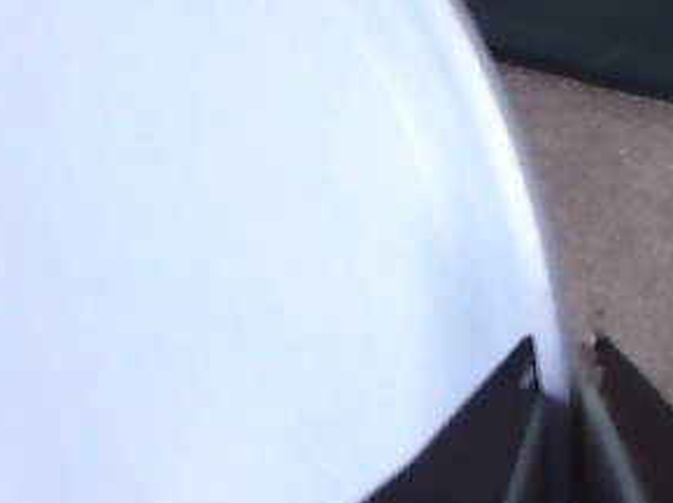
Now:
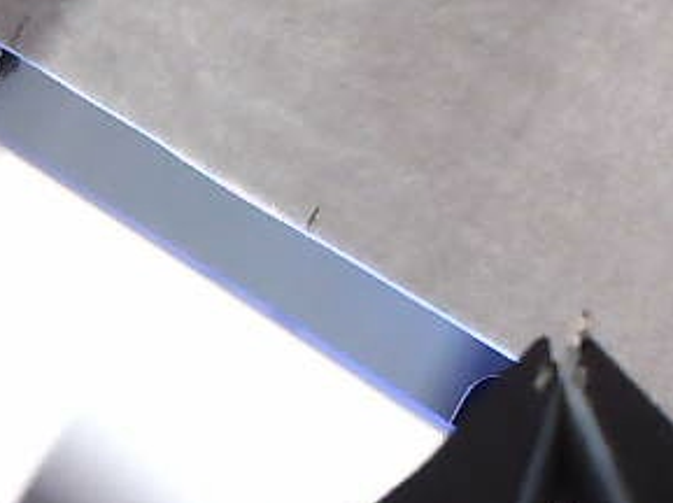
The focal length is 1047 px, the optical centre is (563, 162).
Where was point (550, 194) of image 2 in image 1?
hidden
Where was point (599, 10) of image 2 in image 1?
hidden
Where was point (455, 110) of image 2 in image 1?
out of view
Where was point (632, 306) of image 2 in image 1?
out of view
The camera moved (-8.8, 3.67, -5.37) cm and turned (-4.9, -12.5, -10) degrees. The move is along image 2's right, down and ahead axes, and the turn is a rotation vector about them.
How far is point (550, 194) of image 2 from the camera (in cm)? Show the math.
Same point in image 1: hidden, so can't triangulate
Depth ≈ 42.1 cm
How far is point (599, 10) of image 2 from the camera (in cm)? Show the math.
Same point in image 1: hidden, so can't triangulate
Depth ≈ 43.4 cm
